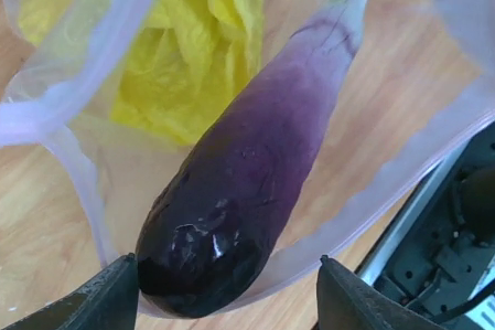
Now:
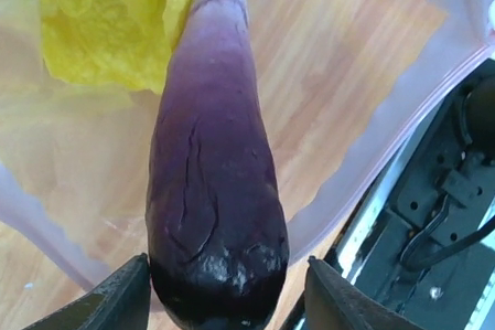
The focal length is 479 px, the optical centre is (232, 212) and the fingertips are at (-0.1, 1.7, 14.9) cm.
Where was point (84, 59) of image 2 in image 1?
[138, 115]
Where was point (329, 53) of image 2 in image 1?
[343, 129]
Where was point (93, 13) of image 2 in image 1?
[149, 77]
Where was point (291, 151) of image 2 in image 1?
[302, 212]
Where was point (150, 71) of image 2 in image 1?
[196, 127]
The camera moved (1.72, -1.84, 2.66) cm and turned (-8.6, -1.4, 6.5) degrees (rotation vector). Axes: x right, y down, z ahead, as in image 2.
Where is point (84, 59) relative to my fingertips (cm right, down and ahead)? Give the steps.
Match in image 1: (138, 115)
Lens distortion: small
With the camera's turn undone = (138, 115) rotated by (8.6, 1.4, -6.5) degrees = (132, 49)
Shift in x = 132 − 84 = 48 px
Pixels from centre = 132 − 232 = -100 px
Depth = (focal length × move right − pixels from centre × move ahead) / shift = (479 × 1.72 − (-100) × 2.66) / 48 = (823.88 − (-266)) / 48 = 1089.88 / 48 = 22.7 cm
Right of the camera = (x − centre x) × depth / focal length = (84 − 232) × 22.7 / 479 = -7.0 cm
Down from the camera = (y − centre y) × depth / focal length = (59 − 212) × 22.7 / 479 = -7.3 cm
Offset = (right, down, depth) − fingertips = (-7.0, -7.3, 22.7) − (-0.1, 1.7, 14.9) = (-6.9, -9.0, 7.8) cm
Between the fingers? no
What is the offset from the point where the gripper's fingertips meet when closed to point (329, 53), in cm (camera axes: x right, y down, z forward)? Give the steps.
Match in image 1: (343, 129)
Lens distortion: small
With the camera's turn undone = (343, 129) rotated by (8.6, 1.4, -6.5) degrees = (345, 38)
Shift in x = 345 − 329 = 16 px
Pixels from centre = 345 − 232 = 113 px
Depth = (focal length × move right − pixels from centre × move ahead) / shift = (479 × 1.72 − 113 × 2.66) / 16 = (823.88 − 300.58) / 16 = 523.3 / 16 = 32.7 cm
Right of the camera = (x − centre x) × depth / focal length = (329 − 232) × 32.7 / 479 = 6.6 cm
Down from the camera = (y − centre y) × depth / focal length = (53 − 212) × 32.7 / 479 = -10.9 cm
Offset = (right, down, depth) − fingertips = (6.6, -10.9, 32.7) − (-0.1, 1.7, 14.9) = (6.7, -12.6, 17.8) cm
Between the fingers? no
